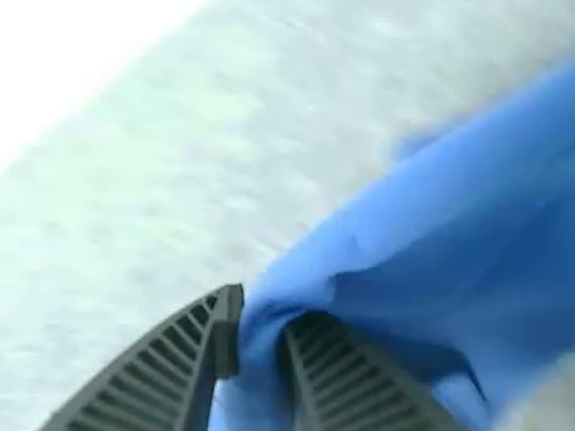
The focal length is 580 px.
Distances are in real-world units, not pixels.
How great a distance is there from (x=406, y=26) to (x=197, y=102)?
16.8 cm

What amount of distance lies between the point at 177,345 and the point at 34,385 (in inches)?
15.22

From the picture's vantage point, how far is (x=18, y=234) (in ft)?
1.636

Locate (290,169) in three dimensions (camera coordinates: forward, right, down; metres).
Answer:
(0.400, 0.002, -0.032)

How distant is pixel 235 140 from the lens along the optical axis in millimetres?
427

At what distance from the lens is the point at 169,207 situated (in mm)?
435

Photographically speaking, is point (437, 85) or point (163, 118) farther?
point (163, 118)

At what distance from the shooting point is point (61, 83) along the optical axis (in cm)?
49.9

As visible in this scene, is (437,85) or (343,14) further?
(343,14)

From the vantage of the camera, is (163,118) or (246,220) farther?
(163,118)

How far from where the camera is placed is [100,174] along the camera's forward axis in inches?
18.78

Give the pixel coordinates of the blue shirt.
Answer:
(520,226)

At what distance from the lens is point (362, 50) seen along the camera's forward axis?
401mm

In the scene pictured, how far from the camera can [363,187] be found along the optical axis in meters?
0.372

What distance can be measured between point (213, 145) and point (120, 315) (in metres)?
0.142

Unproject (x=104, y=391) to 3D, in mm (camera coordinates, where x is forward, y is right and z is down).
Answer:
(96, -30, 29)

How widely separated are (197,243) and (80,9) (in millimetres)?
211

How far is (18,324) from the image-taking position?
1.534 feet
